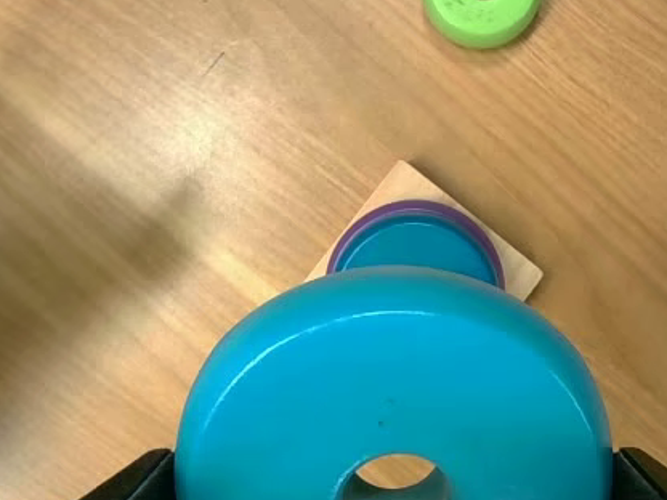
Q: Report the depth difference of pixel (372,66) with respect to pixel (449,330).
A: The camera's distance to pixel (372,66) is greater than its distance to pixel (449,330) by 0.22 m.
Q: Report the depth value at pixel (388,111).
A: The scene depth at pixel (388,111) is 0.30 m.
Q: how far is it pixel (520,205) to pixel (388,111)
A: As the crow flies, pixel (520,205) to pixel (388,111) is 0.08 m.
Q: In this picture, how far from the camera is pixel (520,205)?
A: In this image, the depth of pixel (520,205) is roughly 0.29 m.
Q: What's the depth to pixel (645,486)?
A: The estimated depth of pixel (645,486) from the camera is 0.08 m.
Q: Work out how far pixel (252,470) is from the camera's viewpoint.
A: Looking through the camera, pixel (252,470) is about 0.08 m away.
Q: what is distance of pixel (350,16) to the camera
A: The camera is separated from pixel (350,16) by 0.29 m.
Q: How far would I have to move to get from pixel (645,486) to pixel (449,330) in a straight line?
A: In the real scene, pixel (645,486) and pixel (449,330) are separated by 0.03 m, point to point.
